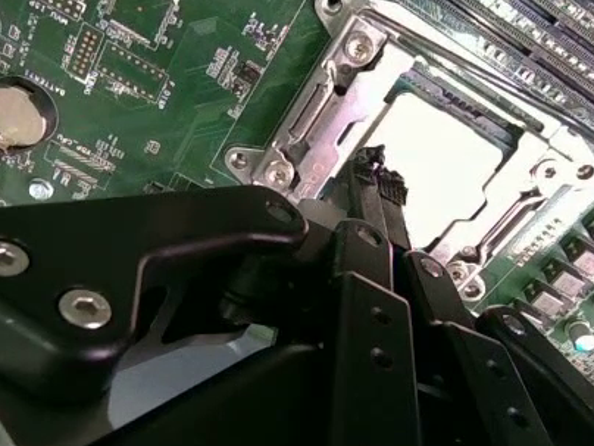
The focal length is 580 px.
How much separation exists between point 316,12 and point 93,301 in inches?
4.55

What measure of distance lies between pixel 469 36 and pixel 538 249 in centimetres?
7.8

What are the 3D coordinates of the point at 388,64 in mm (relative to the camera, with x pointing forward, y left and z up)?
(161, -26, 44)

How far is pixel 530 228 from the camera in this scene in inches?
7.50

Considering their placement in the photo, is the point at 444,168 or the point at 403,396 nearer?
the point at 403,396

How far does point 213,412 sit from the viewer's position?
72mm

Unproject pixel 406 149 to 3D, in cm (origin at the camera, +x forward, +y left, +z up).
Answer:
(17.3, -3.3, 2.2)

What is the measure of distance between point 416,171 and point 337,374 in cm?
11.1

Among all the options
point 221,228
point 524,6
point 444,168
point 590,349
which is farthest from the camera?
point 590,349

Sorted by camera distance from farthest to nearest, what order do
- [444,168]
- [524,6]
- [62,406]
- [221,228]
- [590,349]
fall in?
[590,349], [444,168], [524,6], [221,228], [62,406]

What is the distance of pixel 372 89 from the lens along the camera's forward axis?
165 mm

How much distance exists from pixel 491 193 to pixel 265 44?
8.2cm

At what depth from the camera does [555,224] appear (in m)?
0.190

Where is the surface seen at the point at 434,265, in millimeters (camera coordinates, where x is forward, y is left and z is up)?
(126, -30, -9)

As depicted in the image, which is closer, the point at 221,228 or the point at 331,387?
the point at 331,387

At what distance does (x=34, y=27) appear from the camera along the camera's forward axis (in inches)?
6.80

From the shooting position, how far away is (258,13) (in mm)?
165

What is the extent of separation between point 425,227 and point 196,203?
103 millimetres

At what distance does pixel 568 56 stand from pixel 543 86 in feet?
0.035

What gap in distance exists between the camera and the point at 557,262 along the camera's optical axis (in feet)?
0.641

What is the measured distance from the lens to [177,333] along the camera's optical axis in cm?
10.1

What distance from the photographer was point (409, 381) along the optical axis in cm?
8.0

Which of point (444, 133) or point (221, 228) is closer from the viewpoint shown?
point (221, 228)
